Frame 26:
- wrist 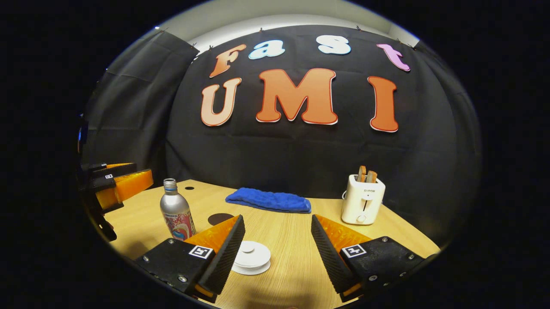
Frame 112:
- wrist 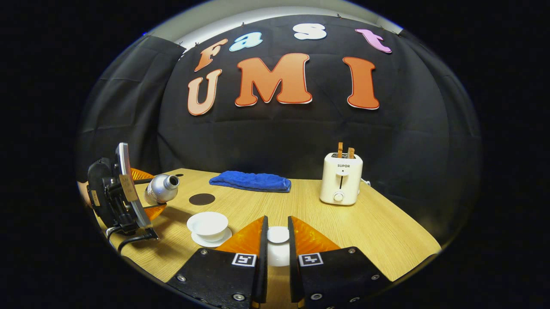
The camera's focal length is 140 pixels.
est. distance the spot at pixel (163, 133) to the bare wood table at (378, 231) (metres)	1.227
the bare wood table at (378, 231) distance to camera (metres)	0.203
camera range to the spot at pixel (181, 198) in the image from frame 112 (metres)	0.374
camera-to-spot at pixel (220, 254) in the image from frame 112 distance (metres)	0.065
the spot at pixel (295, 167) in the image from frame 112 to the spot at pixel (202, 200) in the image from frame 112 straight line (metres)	0.404
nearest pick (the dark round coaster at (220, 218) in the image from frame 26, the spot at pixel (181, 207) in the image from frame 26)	spot at pixel (181, 207) in the image from frame 26
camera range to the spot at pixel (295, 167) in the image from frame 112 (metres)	0.593
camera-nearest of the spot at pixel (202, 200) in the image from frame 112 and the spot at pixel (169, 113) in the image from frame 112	spot at pixel (202, 200) in the image from frame 112
